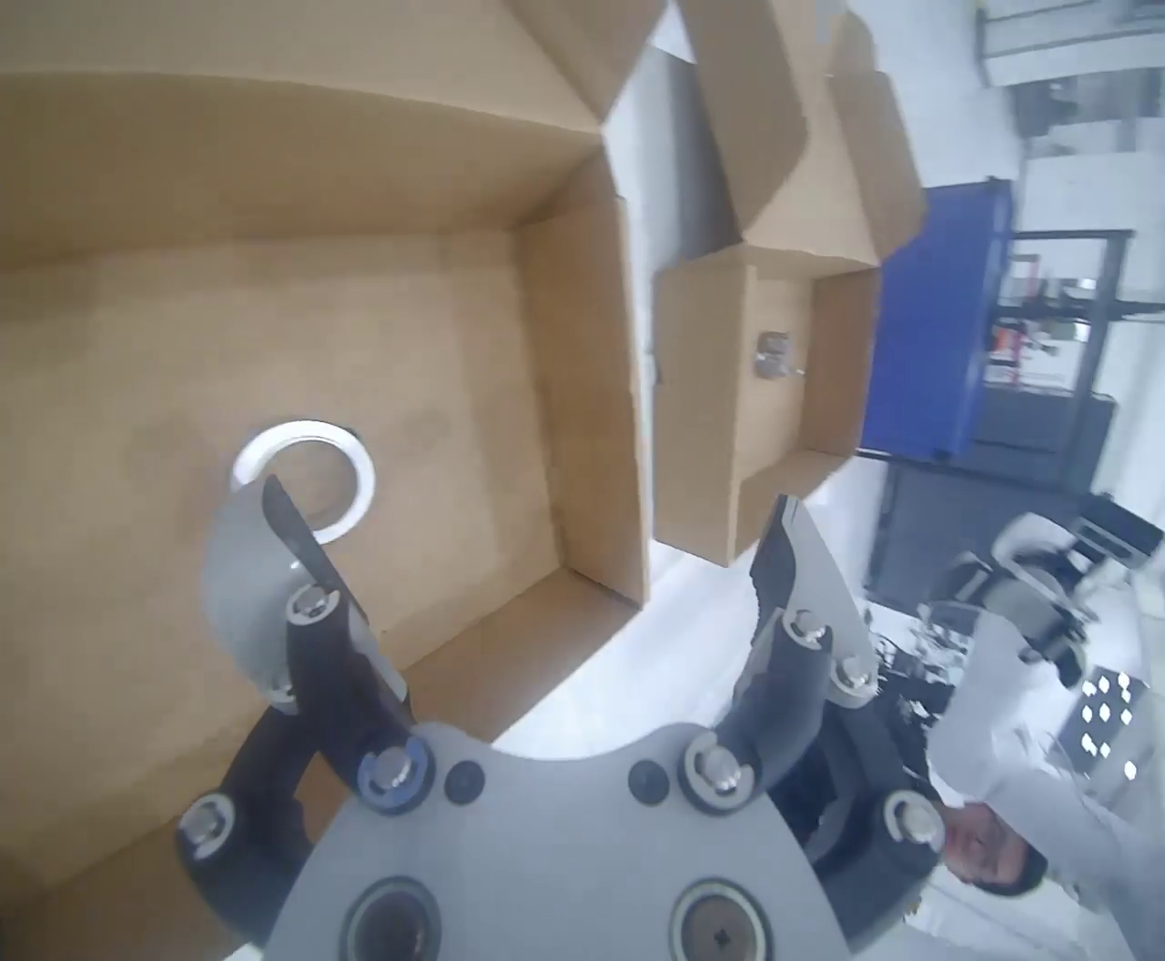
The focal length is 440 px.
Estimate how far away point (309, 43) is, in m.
0.099
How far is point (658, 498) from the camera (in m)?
0.350
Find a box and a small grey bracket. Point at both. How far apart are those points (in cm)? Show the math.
Box: at (806, 125), depth ≈ 20.0 cm
Small grey bracket: at (774, 348), depth ≈ 41.6 cm
Offset in the image plane ≈ 9.7 cm
Depth offset = 41.6 - 20.0 = 21.6 cm
Distance = √(offset in the image plane² + depth offset²) = √(9.7² + 21.6²) = 23.7 cm
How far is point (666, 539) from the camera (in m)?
0.357
